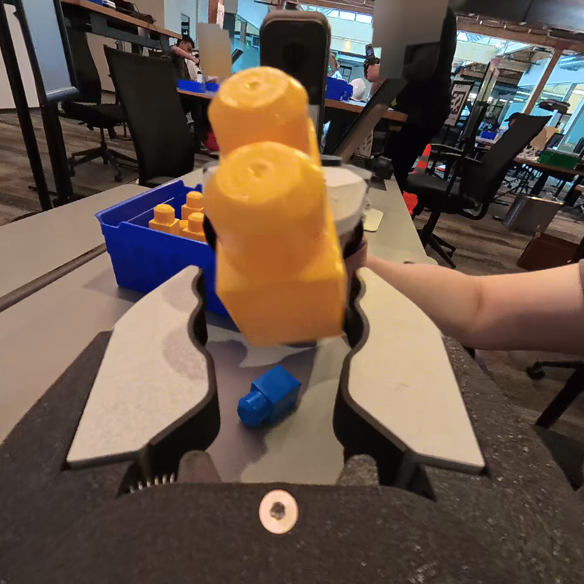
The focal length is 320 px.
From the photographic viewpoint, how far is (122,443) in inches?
2.42

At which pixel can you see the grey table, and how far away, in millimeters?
(5,319), 336 millimeters

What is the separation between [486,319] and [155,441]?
1.371 ft

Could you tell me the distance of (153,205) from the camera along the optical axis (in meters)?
0.47

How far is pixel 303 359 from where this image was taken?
0.38 m

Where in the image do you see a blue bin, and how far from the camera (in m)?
(149, 258), 0.382 m

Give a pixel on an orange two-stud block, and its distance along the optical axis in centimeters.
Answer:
(280, 262), 7.5 centimeters

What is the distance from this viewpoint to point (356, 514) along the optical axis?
0.05 metres

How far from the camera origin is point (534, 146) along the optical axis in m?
3.90

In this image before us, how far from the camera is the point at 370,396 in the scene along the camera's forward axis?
74mm

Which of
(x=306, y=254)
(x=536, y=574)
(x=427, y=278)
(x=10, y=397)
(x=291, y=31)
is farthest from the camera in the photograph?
(x=427, y=278)

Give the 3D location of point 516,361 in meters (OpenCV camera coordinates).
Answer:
(1.154, 0.354, 1.683)

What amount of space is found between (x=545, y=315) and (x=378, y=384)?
1.255 ft

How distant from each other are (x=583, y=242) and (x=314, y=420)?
2.351 ft

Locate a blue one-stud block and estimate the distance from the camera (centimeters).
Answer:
(270, 396), 28.6 centimeters

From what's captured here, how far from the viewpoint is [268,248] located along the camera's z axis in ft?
0.23

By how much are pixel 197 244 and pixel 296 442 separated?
22.8 centimetres

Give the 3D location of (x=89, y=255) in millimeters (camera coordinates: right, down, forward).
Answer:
(-309, -57, 474)

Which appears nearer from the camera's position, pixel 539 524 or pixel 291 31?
pixel 539 524

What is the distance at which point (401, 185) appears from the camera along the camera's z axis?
2129 mm

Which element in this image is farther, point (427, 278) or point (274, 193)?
point (427, 278)
